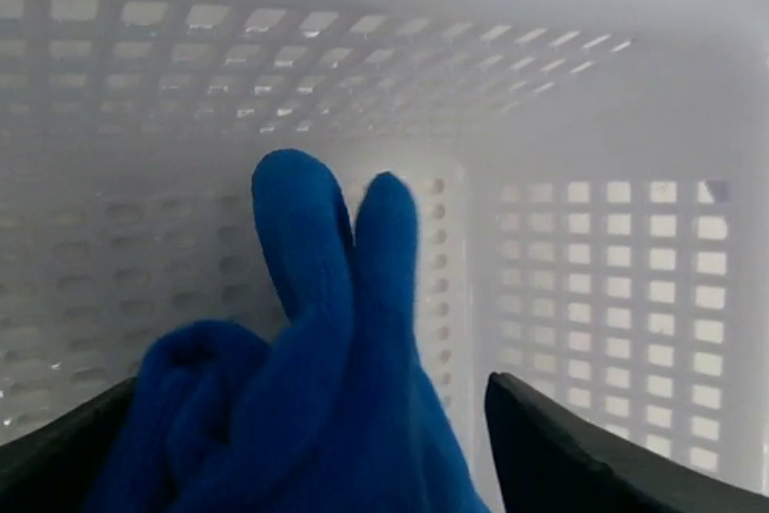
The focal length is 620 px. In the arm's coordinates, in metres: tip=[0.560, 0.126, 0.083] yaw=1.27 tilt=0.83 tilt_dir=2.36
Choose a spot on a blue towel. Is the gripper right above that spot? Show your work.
Blue towel: at (283, 504)
Spot straight below the gripper: (320, 383)
Offset right in the image: about -0.030 m
Offset up in the image: about -0.001 m
Image right, in the arm's axes = (cos(yaw), sin(yaw)) = (cos(1.27), sin(1.27)) = (0.296, 0.955)
Image up, in the arm's axes = (-sin(yaw), cos(yaw)) = (-0.955, 0.296)
Move = offset right * image right + offset up * image up = -0.030 * (0.296, 0.955) + (-0.001) * (-0.955, 0.296) = (-0.008, -0.029) m
Target = tip + move = (0.560, 0.126) + (-0.008, -0.029) = (0.552, 0.097) m
Distance to move = sqrt((-0.008)^2 + (-0.029)^2) = 0.030 m
Lined up (within 0.02 m)? 0.030 >= 0.02, so no
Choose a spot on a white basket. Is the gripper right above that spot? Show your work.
White basket: at (661, 284)
Spot straight below the gripper: (320, 383)
Offset right in the image: about 0.109 m
Offset up in the image: about 0.019 m
Image right, in the arm's axes = (cos(yaw), sin(yaw)) = (cos(1.27), sin(1.27)) = (0.296, 0.955)
Image up, in the arm's axes = (-sin(yaw), cos(yaw)) = (-0.955, 0.296)
Move = offset right * image right + offset up * image up = 0.109 * (0.296, 0.955) + 0.019 * (-0.955, 0.296) = (0.014, 0.110) m
Target = tip + move = (0.560, 0.126) + (0.014, 0.110) = (0.574, 0.236) m
Distance to move = sqrt(0.014^2 + 0.110^2) = 0.111 m
Lined up (within 0.02 m)? 0.111 >= 0.02, so no
